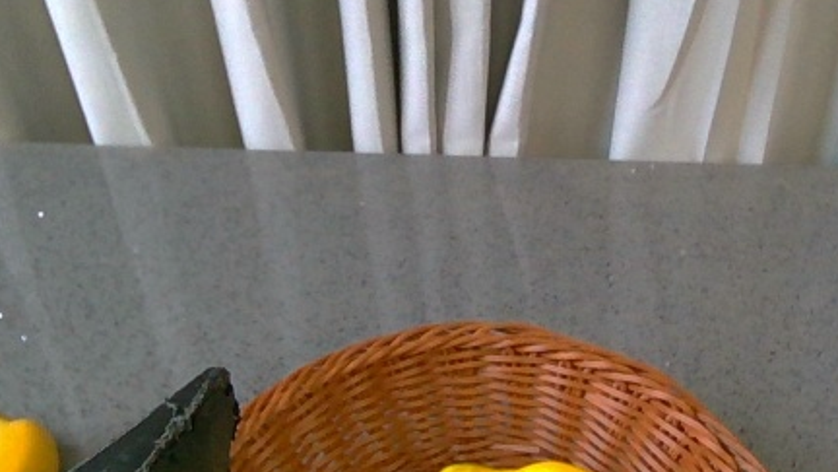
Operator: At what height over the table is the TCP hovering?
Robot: The tips are 23.3 cm up.
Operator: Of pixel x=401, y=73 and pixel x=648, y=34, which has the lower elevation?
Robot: It's pixel x=401, y=73.
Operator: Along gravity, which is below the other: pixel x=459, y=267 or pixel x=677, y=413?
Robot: Pixel x=459, y=267 is lower.
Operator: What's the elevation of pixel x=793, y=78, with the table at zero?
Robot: It's 7.0 cm up.
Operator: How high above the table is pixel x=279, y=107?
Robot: Its height is 4.1 cm.
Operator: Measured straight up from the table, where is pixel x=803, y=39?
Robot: Its height is 10.0 cm.
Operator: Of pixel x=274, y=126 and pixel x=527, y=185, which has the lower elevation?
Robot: It's pixel x=527, y=185.
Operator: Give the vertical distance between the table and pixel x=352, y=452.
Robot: It's 3.4 cm up.
